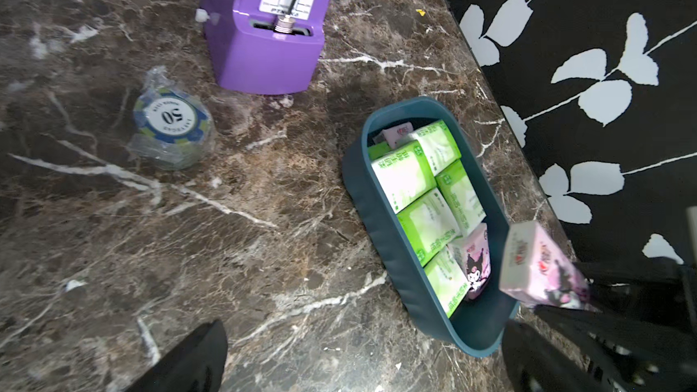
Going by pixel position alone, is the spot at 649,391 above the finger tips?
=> No.
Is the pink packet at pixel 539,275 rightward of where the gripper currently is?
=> Yes.
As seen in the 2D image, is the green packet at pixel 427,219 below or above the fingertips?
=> Above.
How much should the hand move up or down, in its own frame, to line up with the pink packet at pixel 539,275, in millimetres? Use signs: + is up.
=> -46
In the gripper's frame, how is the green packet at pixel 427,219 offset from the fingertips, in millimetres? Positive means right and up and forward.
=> +57, -68, +163
